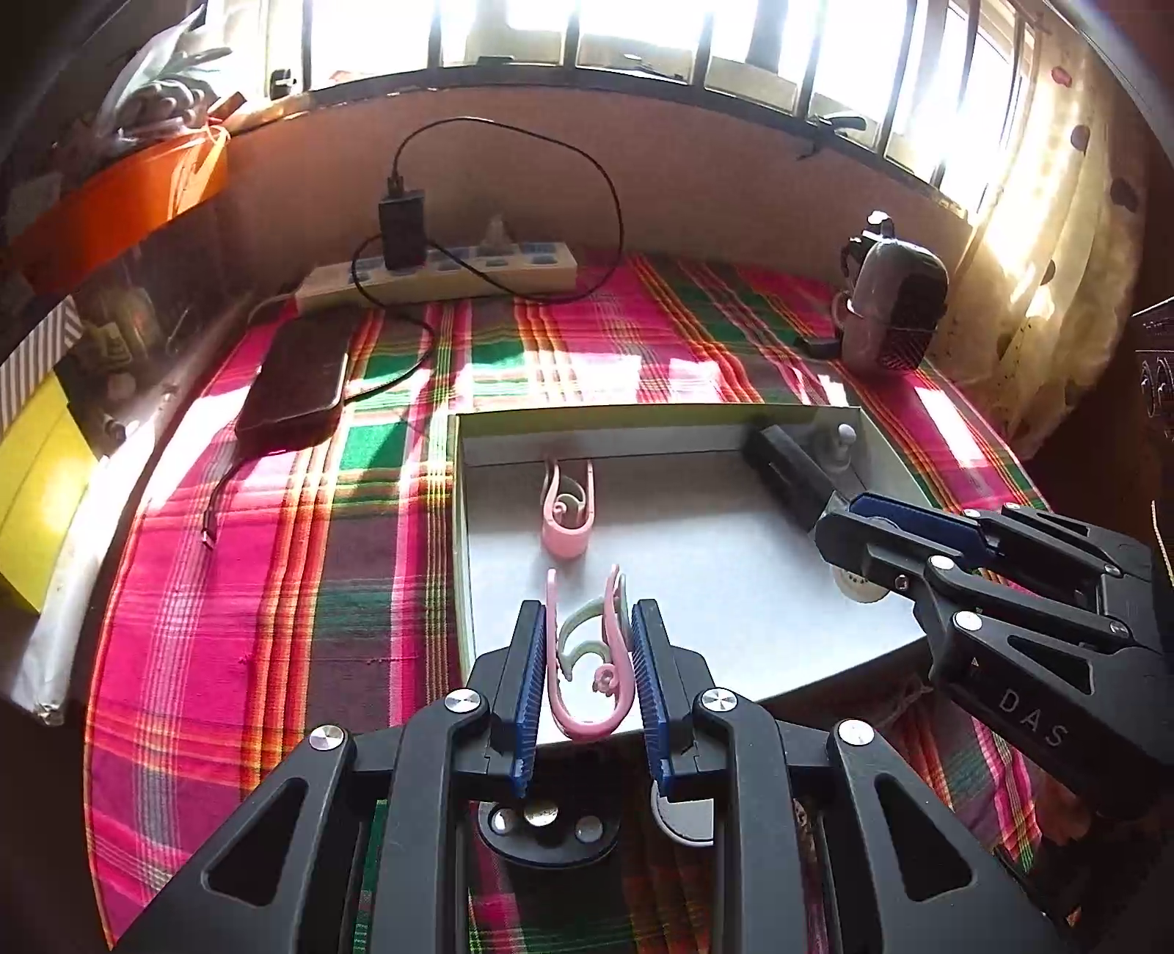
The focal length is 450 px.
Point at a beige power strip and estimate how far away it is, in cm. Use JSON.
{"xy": [532, 266], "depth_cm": 35.1}
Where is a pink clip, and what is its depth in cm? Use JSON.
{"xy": [569, 505], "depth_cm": 20.3}
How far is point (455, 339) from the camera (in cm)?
30.8
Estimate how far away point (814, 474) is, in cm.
21.1
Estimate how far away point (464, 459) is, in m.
0.219
